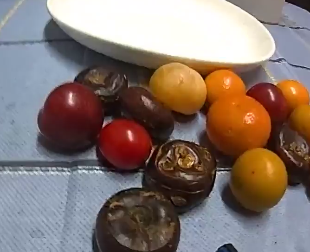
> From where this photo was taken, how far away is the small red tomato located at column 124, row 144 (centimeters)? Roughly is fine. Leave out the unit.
16
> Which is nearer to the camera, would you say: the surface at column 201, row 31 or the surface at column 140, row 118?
surface at column 140, row 118
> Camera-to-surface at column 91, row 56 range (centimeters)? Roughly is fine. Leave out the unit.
26
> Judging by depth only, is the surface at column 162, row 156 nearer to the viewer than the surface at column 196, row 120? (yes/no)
yes
